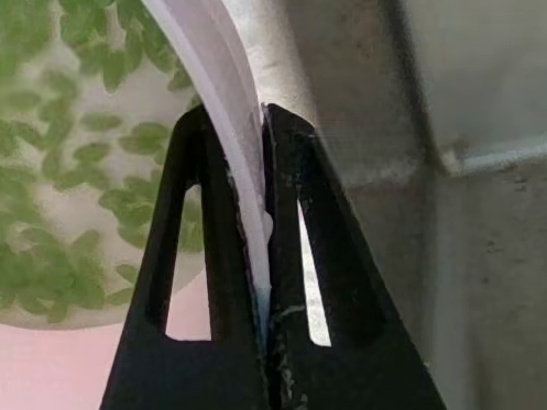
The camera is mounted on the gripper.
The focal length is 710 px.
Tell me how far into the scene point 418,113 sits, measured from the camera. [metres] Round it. 0.37 metres
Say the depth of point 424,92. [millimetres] 369 millimetres
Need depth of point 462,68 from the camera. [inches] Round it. 14 inches
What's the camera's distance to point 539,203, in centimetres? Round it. 35 centimetres
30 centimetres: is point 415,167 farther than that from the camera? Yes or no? yes
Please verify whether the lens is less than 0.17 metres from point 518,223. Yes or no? no
